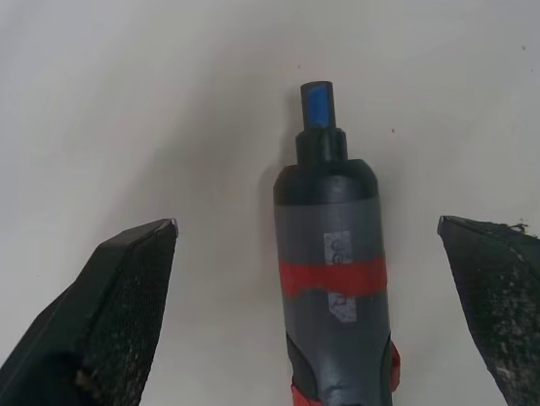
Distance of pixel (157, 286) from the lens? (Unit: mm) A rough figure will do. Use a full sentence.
Pixel (157, 286) lies at roughly 87 millimetres from the camera.
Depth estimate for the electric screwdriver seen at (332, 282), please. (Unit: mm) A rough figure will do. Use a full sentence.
The electric screwdriver seen at (332, 282) appears at a camera distance of 112 millimetres.
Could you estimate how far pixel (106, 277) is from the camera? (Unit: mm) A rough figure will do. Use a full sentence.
The depth of pixel (106, 277) is 66 millimetres.
